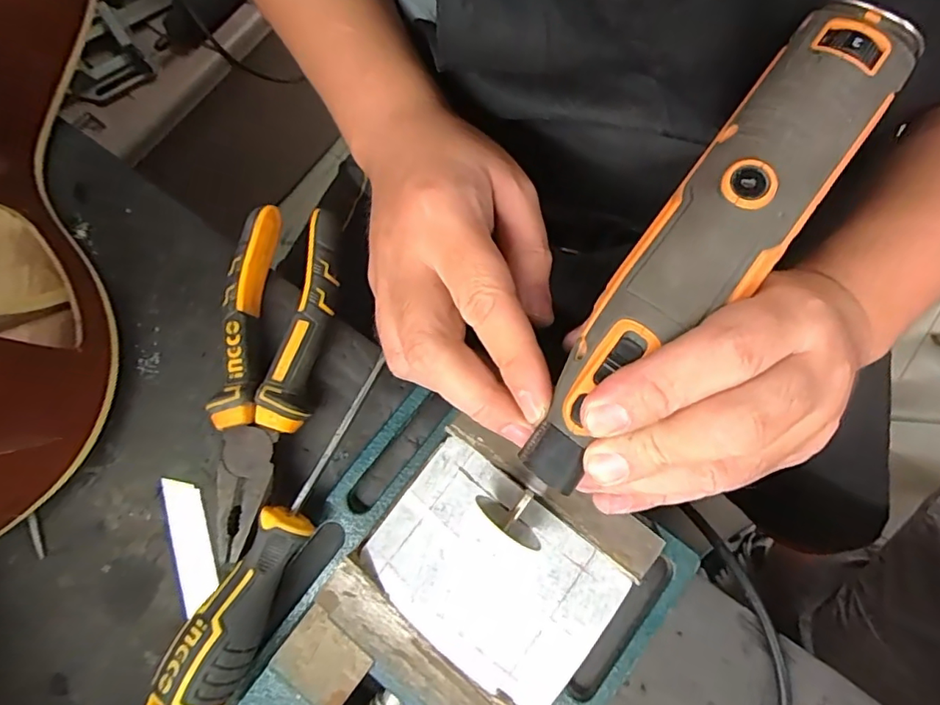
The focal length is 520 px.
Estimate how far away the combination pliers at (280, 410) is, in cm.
26.6
